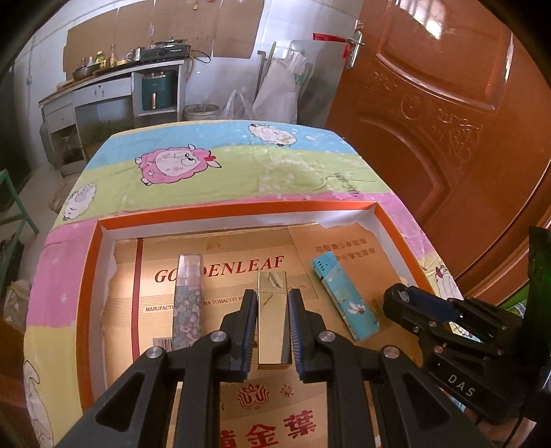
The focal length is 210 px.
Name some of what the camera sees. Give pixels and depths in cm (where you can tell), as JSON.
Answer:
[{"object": "cardboard sheet", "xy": [220, 269], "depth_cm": 17.3}, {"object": "metal lighter", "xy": [274, 324], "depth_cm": 10.6}, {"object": "tube", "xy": [188, 300], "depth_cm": 12.9}, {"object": "bench", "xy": [241, 176], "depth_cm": 26.5}, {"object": "door", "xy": [448, 121]}, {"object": "tray", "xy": [93, 310]}]

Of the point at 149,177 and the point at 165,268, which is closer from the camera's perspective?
the point at 165,268

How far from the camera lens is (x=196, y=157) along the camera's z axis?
281 mm

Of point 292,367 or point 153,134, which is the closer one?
point 292,367

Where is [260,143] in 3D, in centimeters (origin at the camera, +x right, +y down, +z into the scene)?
(-2.3, -16.8, 33.7)

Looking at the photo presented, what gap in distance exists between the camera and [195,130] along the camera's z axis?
1.121ft

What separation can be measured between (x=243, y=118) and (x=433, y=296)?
116.0 centimetres

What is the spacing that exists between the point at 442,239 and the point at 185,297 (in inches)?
23.91

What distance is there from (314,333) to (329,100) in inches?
57.07

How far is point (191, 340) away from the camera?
0.370ft

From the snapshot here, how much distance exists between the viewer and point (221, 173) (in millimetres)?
264

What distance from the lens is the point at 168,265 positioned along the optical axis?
0.540ft

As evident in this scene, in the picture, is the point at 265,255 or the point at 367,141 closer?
the point at 265,255

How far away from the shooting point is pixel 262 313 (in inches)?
4.31

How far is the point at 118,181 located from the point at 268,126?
0.310m

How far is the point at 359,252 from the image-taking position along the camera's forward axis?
212mm

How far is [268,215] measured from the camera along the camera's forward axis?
0.201m

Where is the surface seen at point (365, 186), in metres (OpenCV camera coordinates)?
(0.153, -0.091, 0.321)
